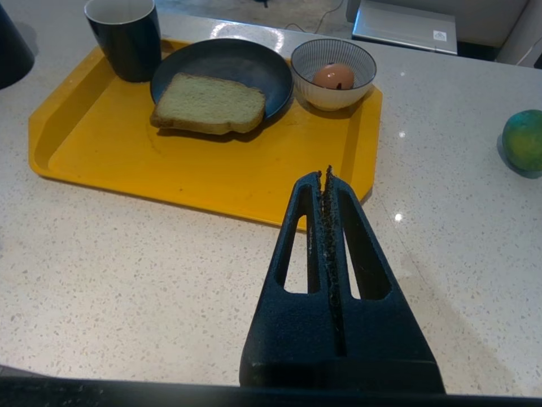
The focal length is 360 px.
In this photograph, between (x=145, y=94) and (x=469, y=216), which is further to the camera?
(x=145, y=94)

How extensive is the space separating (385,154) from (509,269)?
0.196m

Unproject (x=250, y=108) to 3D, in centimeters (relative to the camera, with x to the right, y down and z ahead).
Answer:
(-2.6, -12.1, 46.8)

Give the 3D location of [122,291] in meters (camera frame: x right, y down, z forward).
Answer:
(-0.147, 0.088, 0.360)

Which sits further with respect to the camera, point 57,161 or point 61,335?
point 57,161

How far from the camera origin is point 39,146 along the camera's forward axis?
0.449 meters

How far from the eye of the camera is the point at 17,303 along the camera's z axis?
354 mm

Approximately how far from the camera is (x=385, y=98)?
1.753 feet

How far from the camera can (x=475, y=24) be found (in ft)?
5.852

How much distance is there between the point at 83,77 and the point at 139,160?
0.544 feet

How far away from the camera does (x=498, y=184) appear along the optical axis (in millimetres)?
440

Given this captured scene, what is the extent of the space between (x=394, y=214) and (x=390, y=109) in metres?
0.186

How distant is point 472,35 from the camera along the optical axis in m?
1.837

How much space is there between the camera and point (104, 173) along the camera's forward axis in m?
0.445

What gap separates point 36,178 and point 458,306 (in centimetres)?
49.6

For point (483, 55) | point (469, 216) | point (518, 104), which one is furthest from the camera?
point (483, 55)

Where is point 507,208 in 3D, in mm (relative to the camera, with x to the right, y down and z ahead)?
(286, 7, 420)

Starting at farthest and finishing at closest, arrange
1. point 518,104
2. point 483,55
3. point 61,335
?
1. point 483,55
2. point 518,104
3. point 61,335

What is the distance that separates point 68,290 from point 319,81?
0.394m

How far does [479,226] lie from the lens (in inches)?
15.98

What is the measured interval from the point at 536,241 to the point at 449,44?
151.6 centimetres

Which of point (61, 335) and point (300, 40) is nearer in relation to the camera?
point (61, 335)

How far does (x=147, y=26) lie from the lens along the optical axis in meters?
0.483
